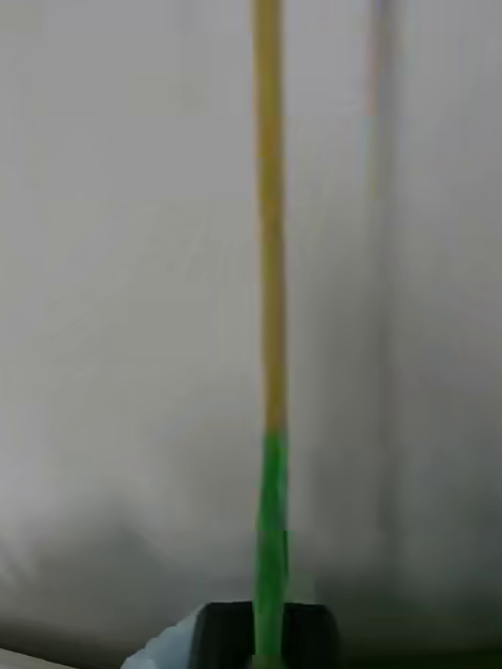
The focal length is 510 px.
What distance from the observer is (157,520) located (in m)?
0.145

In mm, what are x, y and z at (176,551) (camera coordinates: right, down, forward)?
(-23, 66, 151)

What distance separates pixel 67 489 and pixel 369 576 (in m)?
0.091

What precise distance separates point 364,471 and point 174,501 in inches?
2.13

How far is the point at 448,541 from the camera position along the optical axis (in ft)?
0.404

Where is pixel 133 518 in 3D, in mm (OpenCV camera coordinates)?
(-34, 54, 147)

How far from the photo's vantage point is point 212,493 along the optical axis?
13.3 cm

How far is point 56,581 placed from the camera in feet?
0.588

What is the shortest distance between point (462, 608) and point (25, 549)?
0.467 feet

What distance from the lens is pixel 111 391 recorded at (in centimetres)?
12.2

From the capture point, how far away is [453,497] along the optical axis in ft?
0.376

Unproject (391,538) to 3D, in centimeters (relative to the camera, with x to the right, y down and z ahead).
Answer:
(3.7, 5.4, 13.0)

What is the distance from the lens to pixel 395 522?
0.126m

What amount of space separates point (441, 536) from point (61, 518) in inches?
4.42

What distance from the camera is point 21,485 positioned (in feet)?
0.500

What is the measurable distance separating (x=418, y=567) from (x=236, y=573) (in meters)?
0.054

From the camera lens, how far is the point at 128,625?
0.608ft

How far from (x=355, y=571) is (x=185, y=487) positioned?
5.5 cm
